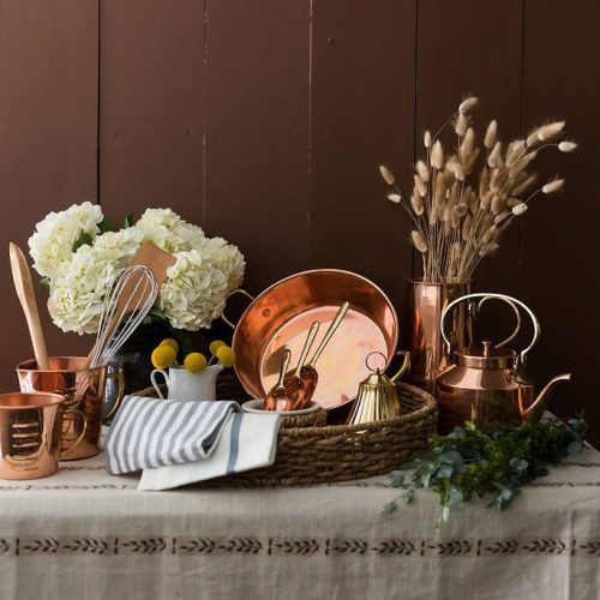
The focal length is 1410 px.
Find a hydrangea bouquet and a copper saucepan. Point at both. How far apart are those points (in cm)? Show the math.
Hydrangea bouquet: at (108, 250), depth ≈ 248.0 cm
Copper saucepan: at (295, 321), depth ≈ 267.4 cm
Difference across the image ≈ 35.3 cm
Depth difference = 267.4 - 248.0 = 19.4 cm
Total distance = √(difference across the image² + depth difference²) = √(35.3² + 19.4²) = 40.3 cm
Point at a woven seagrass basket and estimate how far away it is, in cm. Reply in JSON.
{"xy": [339, 445], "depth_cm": 219.3}
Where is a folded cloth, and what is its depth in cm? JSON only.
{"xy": [227, 454], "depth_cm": 216.0}
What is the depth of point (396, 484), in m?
2.172
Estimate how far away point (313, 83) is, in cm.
274.3
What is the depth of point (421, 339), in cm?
257.0
